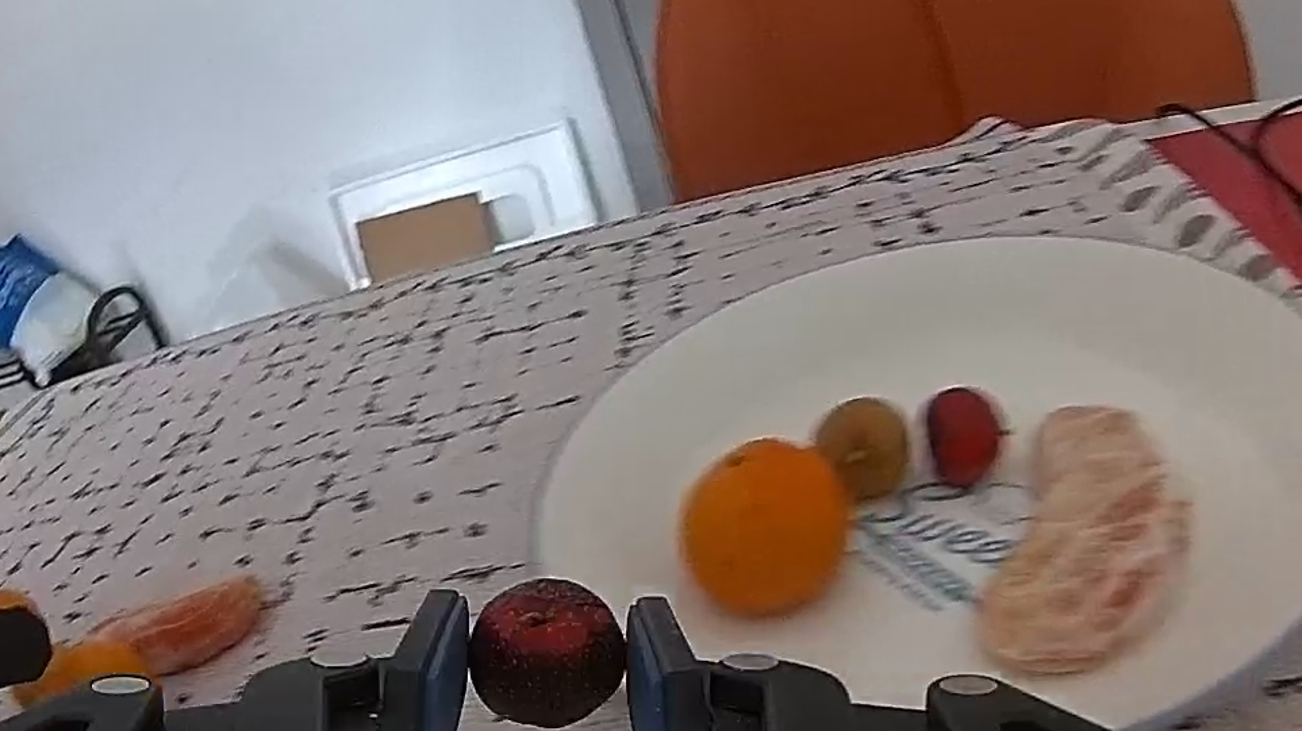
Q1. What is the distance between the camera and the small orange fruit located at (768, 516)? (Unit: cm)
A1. It's about 22.3cm away.

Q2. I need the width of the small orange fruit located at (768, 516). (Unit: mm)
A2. Maybe 41mm.

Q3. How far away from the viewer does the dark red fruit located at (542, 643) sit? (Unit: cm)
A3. Around 12.4cm.

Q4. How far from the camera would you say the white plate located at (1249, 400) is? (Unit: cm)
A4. 20.9cm or so.

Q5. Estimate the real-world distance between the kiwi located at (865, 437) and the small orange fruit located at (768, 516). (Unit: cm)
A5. Around 4.4cm, point to point.

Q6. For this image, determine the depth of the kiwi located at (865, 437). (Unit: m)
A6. 0.249m.

